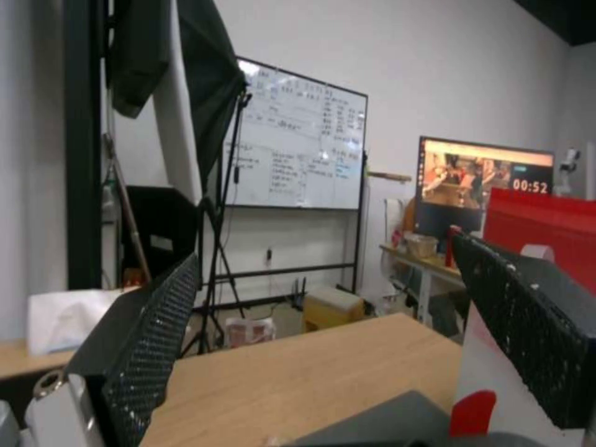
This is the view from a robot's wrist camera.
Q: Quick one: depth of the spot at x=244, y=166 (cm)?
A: The camera is 239.3 cm from the spot at x=244, y=166.
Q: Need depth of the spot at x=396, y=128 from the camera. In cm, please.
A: It's about 327.4 cm away.
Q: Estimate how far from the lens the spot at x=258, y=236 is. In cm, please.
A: Roughly 279.0 cm.
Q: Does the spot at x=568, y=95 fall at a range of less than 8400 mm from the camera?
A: yep
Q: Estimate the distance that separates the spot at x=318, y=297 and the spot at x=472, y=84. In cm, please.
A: About 326.6 cm.
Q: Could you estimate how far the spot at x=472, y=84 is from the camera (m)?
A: 3.856 m from the camera.
